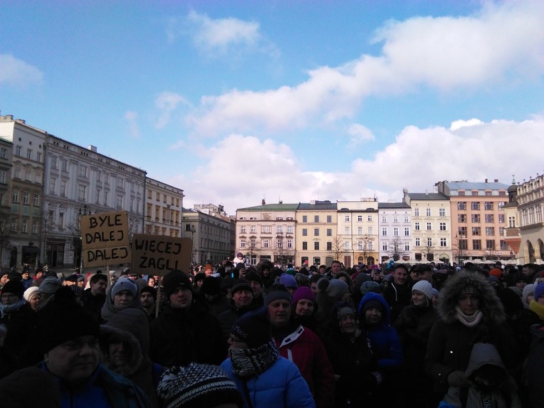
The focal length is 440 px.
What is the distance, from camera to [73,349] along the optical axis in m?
2.28

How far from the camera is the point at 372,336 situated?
513 cm

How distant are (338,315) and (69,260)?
190ft

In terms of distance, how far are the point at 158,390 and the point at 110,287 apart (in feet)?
13.9

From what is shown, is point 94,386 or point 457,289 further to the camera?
point 457,289

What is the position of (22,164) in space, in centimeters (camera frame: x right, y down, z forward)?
(-2846, -452, 5050)

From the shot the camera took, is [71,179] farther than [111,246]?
Yes

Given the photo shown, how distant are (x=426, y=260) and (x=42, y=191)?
61768 mm

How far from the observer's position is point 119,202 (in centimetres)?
6706

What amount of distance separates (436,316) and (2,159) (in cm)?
5325

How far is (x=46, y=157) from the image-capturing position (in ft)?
175

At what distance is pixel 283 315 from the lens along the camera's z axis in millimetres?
4145

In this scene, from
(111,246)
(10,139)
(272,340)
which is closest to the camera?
(272,340)

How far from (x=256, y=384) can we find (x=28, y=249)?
177ft

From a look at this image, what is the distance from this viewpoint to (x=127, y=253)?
793cm

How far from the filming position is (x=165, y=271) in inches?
294

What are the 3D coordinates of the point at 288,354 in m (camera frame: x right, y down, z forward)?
(0.15, 1.35, 3.98)

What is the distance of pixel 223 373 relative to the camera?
203 cm

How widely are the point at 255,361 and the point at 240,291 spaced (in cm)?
261

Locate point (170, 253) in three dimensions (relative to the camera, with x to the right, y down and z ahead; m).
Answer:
(-1.73, 0.84, 7.55)

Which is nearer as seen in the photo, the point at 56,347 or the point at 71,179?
the point at 56,347

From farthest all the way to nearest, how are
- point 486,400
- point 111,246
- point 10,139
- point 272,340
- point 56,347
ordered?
point 10,139 > point 111,246 > point 486,400 > point 272,340 > point 56,347

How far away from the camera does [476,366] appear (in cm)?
375
